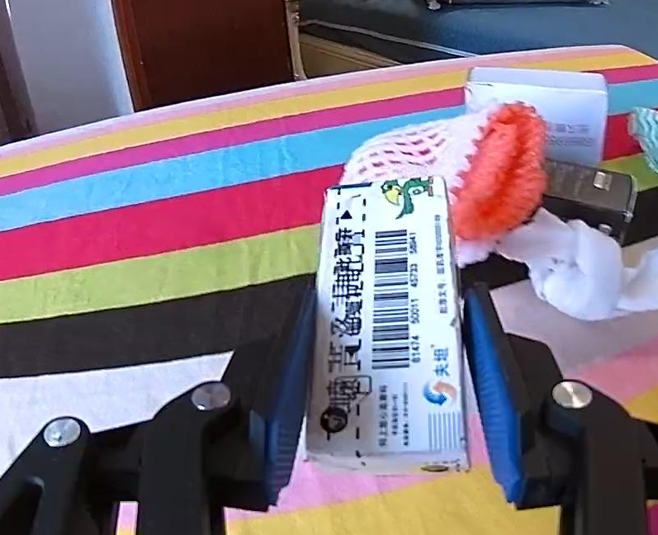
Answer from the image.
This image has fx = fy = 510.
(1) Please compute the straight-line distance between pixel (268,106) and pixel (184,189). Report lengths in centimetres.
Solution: 15.3 cm.
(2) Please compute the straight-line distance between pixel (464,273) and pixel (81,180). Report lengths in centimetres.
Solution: 32.8 cm.
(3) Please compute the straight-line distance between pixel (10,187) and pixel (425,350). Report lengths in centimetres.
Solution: 45.5 cm.
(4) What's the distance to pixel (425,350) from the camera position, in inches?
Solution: 4.3 in.
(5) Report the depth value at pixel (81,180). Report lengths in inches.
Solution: 15.8 in.
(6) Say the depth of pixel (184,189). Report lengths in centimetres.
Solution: 36.5 cm.
